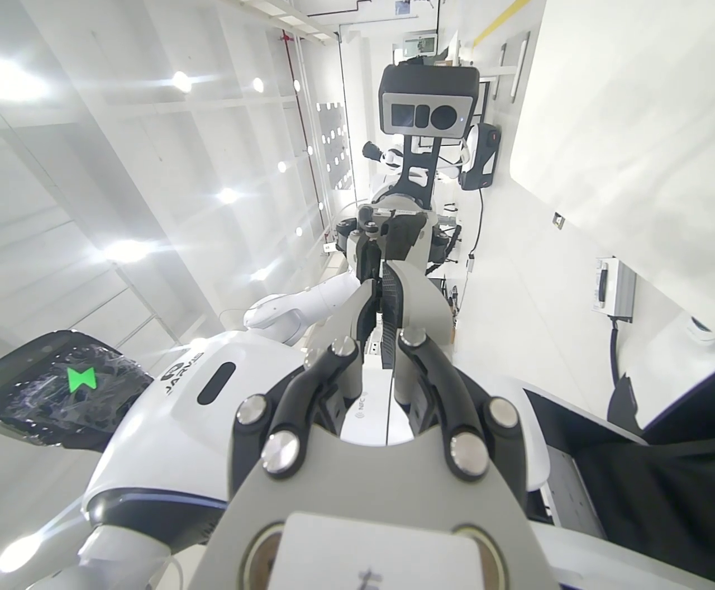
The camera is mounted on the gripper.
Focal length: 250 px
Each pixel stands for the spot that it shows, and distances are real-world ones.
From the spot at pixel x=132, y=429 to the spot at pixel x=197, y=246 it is 515.9cm.
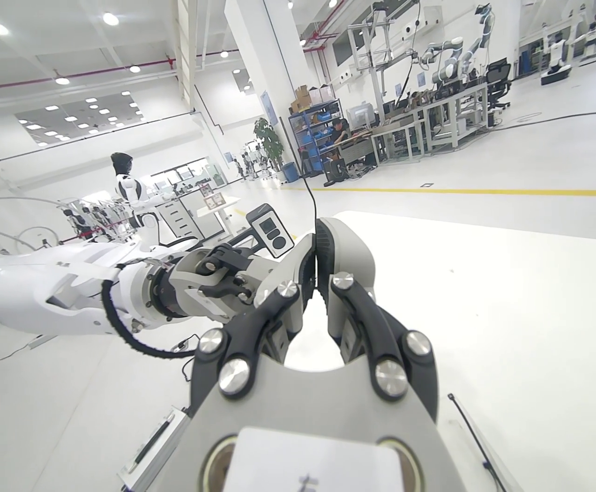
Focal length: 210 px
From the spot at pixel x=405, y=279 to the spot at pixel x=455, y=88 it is 416.4cm.
